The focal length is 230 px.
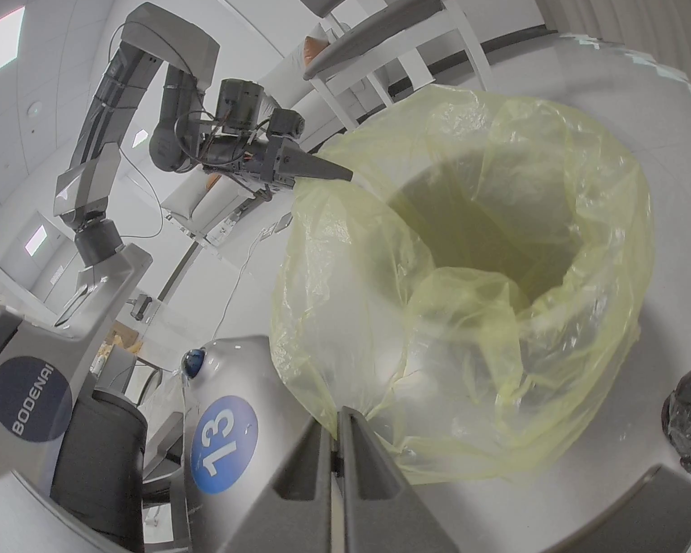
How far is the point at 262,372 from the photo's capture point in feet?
0.72

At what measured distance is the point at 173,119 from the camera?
0.715 feet

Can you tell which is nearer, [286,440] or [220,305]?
[286,440]

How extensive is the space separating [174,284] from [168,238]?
2.525 feet

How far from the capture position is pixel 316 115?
1.26 m

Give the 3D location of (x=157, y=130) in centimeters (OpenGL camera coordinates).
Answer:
(-23.5, 19.0, -21.4)

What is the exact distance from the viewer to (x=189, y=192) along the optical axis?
2.22 meters

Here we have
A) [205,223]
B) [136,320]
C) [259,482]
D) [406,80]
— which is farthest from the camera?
[136,320]

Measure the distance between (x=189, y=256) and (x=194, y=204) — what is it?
1.50 meters

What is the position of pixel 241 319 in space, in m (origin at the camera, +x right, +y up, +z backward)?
(-0.429, -0.172, -0.891)

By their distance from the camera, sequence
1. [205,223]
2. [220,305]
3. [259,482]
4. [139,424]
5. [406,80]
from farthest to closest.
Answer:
[205,223], [406,80], [220,305], [139,424], [259,482]

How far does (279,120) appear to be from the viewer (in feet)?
0.80

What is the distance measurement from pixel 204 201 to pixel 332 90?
2.16 meters

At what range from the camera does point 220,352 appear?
0.27 meters

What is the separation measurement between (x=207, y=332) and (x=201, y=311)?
1.178ft

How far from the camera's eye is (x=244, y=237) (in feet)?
5.42

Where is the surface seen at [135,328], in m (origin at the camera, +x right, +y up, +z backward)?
(-3.930, -0.933, -3.322)

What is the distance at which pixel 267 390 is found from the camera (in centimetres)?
19.9

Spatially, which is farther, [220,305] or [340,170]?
[220,305]

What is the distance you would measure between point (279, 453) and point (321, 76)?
26.04 inches

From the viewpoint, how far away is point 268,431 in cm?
16.4

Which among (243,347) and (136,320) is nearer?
(243,347)

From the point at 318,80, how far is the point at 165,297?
149.83 inches
